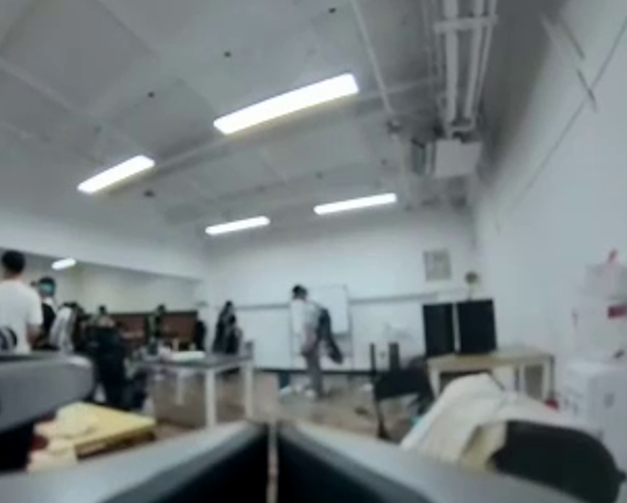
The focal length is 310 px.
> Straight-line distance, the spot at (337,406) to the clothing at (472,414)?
3.91 m
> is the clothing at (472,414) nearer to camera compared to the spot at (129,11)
yes
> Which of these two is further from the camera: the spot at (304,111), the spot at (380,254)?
the spot at (380,254)
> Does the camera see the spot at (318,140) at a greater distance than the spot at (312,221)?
no
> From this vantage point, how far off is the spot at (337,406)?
3.85 m
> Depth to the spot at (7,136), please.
2.99 m
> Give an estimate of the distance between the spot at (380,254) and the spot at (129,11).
5.32 m
